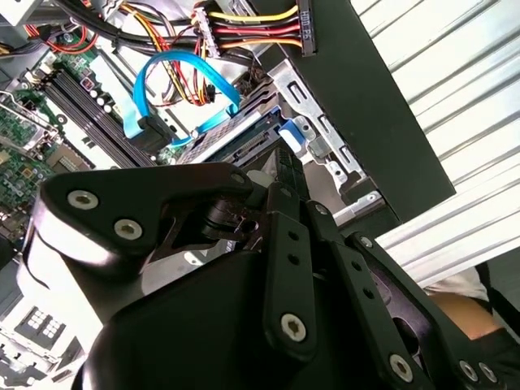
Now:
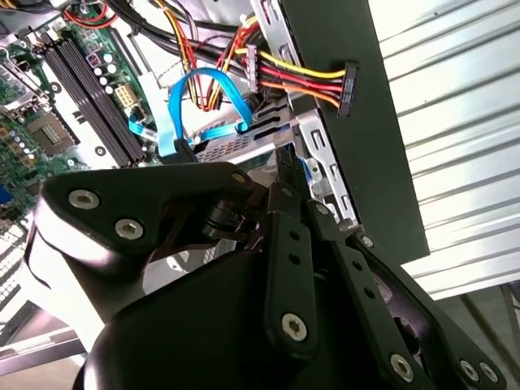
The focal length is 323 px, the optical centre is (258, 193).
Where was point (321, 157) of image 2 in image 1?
[306, 110]
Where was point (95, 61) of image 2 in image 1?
[89, 84]
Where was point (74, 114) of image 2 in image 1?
[83, 140]
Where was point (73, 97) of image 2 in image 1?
[78, 124]
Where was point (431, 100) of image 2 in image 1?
[433, 38]
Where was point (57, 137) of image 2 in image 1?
[74, 166]
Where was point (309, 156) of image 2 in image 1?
[296, 114]
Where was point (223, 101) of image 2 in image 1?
[217, 93]
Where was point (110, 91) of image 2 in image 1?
[109, 109]
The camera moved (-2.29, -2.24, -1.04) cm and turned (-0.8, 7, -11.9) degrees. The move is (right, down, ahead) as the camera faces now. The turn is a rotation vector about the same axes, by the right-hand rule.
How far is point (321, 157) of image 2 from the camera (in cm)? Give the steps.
Match in image 1: (306, 110)
Lens distortion: small
Corrected for the turn = (306, 110) rotated by (0.8, -7, 11.9) degrees = (283, 114)
Parallax in y = 114 - 157 = -43 px
Pixels from centre = 114 - 193 = -79 px
Depth = (focal length * move down - pixels from centre * move ahead) / parallax = (323 * (-2.24) - (-79) * (-1.04)) / (-43) = (-723.52 - 82.16) / (-43) = -805.68 / (-43) = 18.7 cm
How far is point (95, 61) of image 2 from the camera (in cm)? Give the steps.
Match in image 1: (89, 84)
Lens distortion: small
Corrected for the turn = (89, 84) rotated by (0.8, -7, 11.9) degrees = (64, 32)
Parallax in x = 64 - 95 = -31 px
Pixels from centre = 64 - 258 = -194 px
Depth = (focal length * move right - pixels from centre * move ahead) / parallax = (323 * (-2.29) - (-194) * (-1.04)) / (-31) = (-739.67 - 201.76) / (-31) = -941.43 / (-31) = 30.4 cm
